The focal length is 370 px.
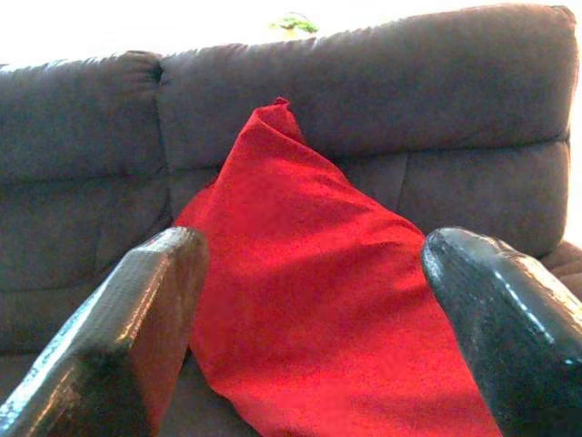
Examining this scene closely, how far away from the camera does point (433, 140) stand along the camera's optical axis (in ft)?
1.895

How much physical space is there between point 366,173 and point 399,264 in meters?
0.191

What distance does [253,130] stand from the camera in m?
0.537

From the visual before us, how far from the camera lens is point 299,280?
48.5 centimetres

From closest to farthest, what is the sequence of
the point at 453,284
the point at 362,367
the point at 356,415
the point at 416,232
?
the point at 453,284 → the point at 356,415 → the point at 362,367 → the point at 416,232

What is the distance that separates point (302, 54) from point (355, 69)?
8.6 cm

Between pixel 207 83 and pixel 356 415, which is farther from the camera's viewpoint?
pixel 207 83

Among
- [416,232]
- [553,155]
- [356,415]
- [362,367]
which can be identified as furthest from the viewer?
[553,155]

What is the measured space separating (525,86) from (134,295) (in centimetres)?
64.7

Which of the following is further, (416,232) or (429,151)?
(429,151)

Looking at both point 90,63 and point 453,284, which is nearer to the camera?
point 453,284

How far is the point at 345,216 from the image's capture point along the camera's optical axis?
0.503 metres

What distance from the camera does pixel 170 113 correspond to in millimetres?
616

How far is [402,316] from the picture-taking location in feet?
1.481

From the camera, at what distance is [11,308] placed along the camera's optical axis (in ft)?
2.108

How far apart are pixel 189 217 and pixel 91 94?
27.2cm

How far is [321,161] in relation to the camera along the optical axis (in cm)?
55.1

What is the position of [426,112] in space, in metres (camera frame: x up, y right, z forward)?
(0.165, 0.202, 0.559)

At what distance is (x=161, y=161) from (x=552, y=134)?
2.124ft

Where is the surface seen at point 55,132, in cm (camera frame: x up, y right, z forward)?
(15.0, -40.6, 61.8)

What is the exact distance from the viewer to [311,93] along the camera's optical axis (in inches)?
22.15

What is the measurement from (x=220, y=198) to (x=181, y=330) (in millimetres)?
464

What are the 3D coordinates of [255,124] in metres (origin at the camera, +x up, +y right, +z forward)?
(0.141, -0.057, 0.537)
